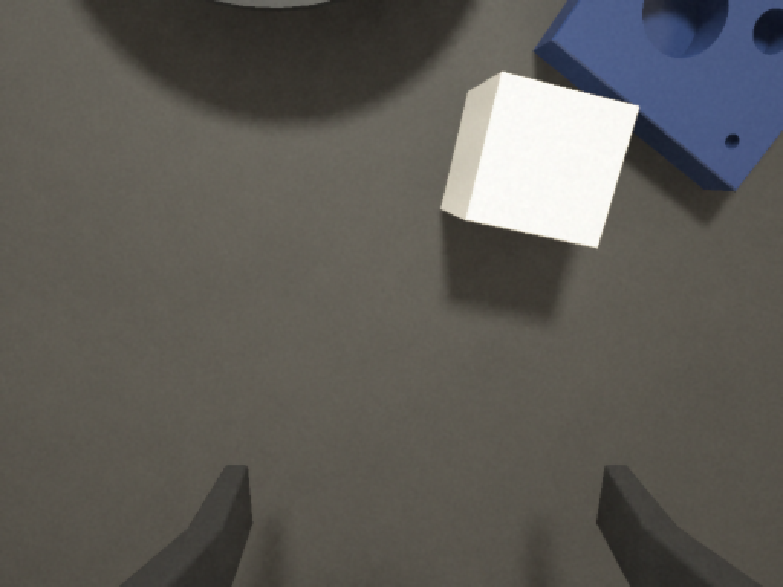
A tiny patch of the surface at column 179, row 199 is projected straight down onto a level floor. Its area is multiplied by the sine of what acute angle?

90°

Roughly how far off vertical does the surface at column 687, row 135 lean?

89°

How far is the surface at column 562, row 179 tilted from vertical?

90°

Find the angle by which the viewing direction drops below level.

76°

